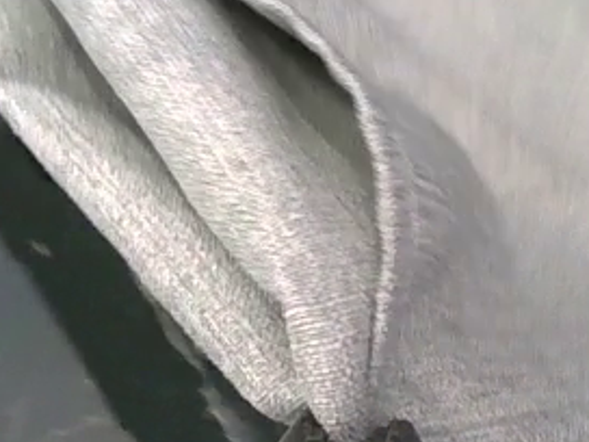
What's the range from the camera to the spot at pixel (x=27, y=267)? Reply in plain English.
Maybe 19.1 in.
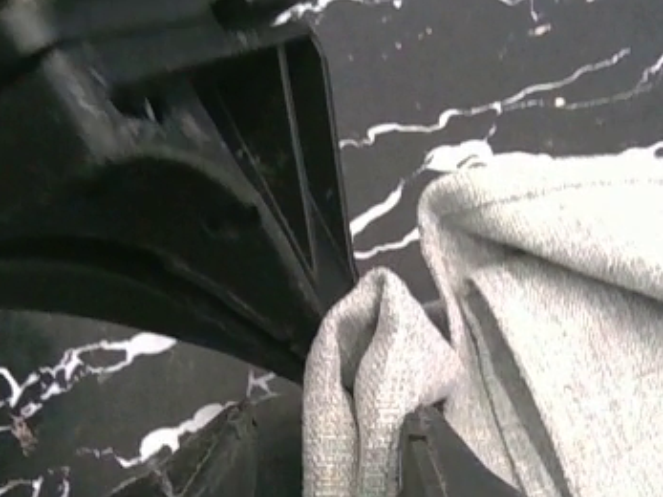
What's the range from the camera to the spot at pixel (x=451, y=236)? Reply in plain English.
Maybe 8.0 in.
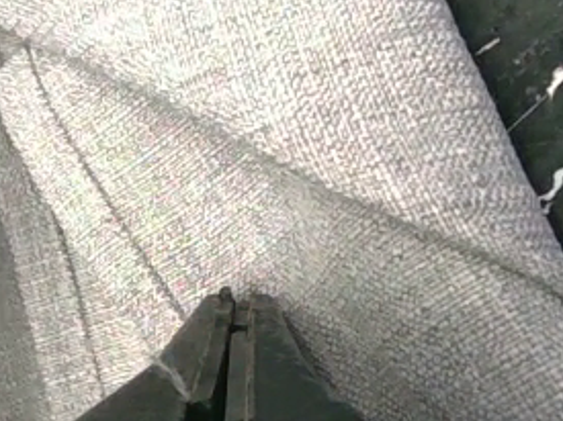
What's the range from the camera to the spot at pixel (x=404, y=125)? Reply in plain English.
Maybe 5.0 in.
